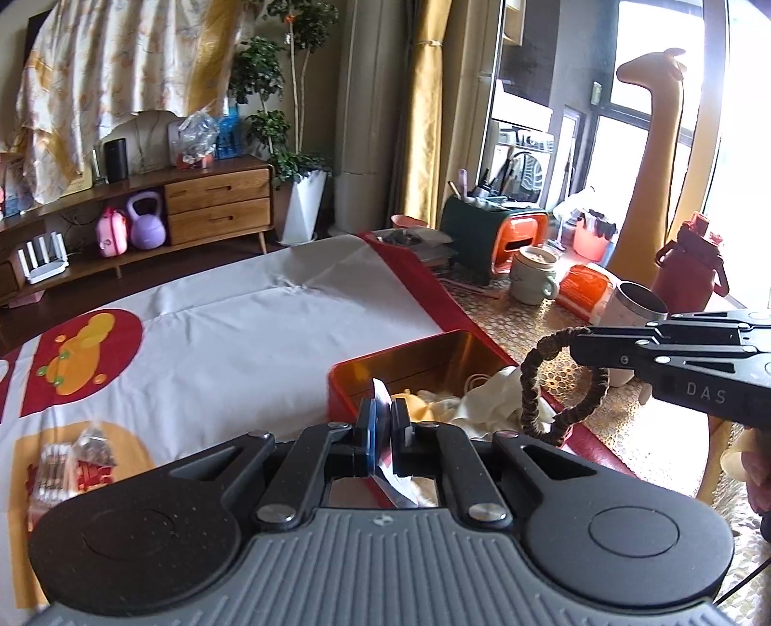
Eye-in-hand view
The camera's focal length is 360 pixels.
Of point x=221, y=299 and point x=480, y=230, point x=480, y=230 is higher.
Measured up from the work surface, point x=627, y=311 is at 11.5 cm.
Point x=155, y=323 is 0.0 cm above the work surface.
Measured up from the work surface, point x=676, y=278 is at 16.0 cm.
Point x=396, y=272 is 4.0 cm above the work surface.
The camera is 29.2 cm above the work surface.
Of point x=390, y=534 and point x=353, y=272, point x=353, y=272 is lower.
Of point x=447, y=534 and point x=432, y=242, point x=447, y=534 is higher.
